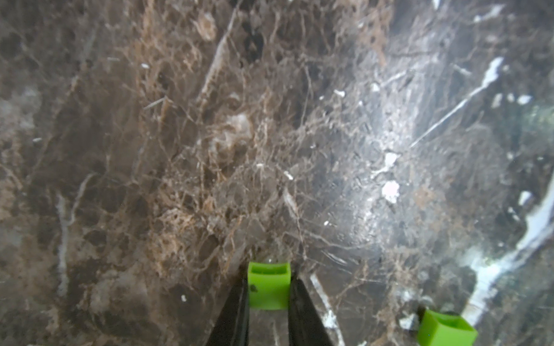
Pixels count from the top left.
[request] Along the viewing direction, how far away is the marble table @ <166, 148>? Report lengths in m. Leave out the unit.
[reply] 0.085
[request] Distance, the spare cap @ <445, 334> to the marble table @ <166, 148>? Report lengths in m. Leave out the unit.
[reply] 0.144
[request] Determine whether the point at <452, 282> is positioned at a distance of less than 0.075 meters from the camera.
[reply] No.
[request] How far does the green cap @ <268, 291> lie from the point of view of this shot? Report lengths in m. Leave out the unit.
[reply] 0.090
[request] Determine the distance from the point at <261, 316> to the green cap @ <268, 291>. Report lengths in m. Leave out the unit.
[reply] 0.020
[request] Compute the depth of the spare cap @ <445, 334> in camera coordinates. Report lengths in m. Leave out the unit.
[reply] 0.096
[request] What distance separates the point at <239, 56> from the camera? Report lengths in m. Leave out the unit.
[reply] 0.080
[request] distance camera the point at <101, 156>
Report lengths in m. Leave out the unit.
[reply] 0.085
